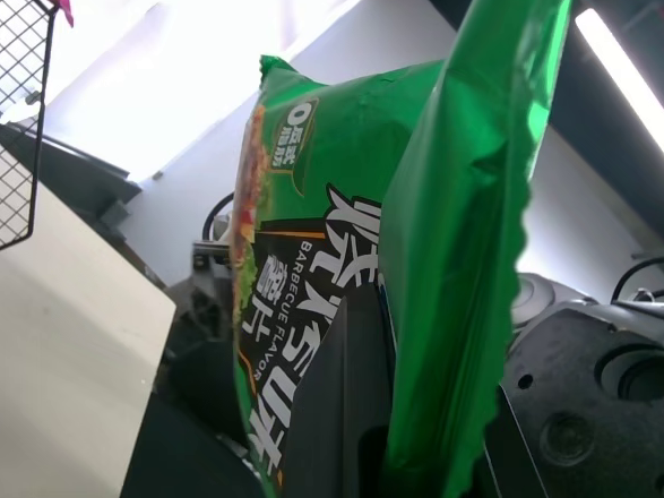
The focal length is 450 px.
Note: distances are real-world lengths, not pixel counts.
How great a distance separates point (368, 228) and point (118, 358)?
0.471 m

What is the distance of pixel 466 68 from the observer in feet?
0.204

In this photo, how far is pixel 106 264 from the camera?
2.203ft

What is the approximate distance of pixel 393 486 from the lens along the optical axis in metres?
0.062

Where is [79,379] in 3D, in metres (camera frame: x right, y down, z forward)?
(-0.231, 0.120, 0.406)

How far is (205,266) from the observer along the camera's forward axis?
1.140 feet

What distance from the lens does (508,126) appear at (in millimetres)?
57

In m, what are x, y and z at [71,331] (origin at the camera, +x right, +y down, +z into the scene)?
(-0.267, 0.085, 0.457)

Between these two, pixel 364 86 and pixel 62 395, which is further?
pixel 62 395

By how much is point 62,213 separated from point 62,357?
1.143ft

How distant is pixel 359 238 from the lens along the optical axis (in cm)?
11.0

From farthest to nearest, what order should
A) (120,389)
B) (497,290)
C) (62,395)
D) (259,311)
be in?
(120,389), (62,395), (259,311), (497,290)

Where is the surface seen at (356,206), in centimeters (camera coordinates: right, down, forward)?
(0.6, -1.1, 11.3)

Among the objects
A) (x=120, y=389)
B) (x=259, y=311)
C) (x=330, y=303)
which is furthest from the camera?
(x=120, y=389)

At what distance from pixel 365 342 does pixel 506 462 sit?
0.086 ft

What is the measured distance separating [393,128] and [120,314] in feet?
1.856

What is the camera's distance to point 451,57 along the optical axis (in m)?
0.065

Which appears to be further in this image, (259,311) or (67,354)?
(67,354)

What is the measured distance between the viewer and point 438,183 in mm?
62

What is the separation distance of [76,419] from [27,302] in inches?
5.67

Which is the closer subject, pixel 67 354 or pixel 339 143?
pixel 339 143

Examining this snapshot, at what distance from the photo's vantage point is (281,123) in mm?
153

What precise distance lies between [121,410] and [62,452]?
0.097 m
